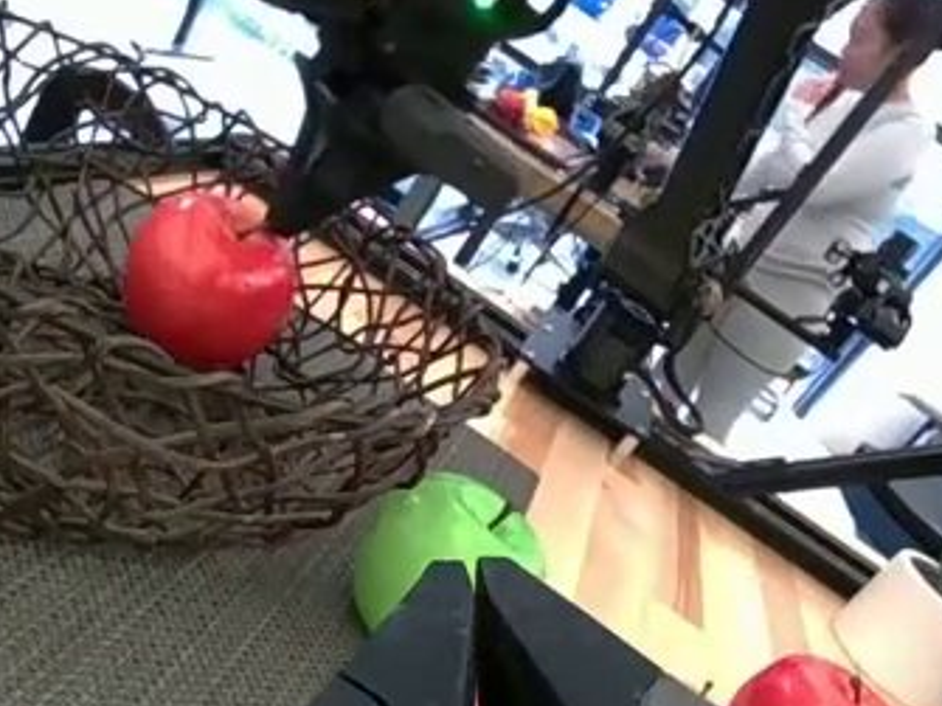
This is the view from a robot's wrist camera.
Q: If a robot correctly reported which side of the red apple at (805, 701) the green apple at (448, 518) is on, what did it report, right or left?
a) right b) left
A: b)
Q: Cropping slivers off the image's upper edge, which object is lost sooner, the red apple at (805, 701) or the green apple at (448, 518)?
a) the red apple b) the green apple
A: b)
Q: To place a cup beside the red apple at (805, 701) on the side away from the green apple at (448, 518), should it go right or left of the red apple at (805, 701) in the image?
a) right b) left
A: a)
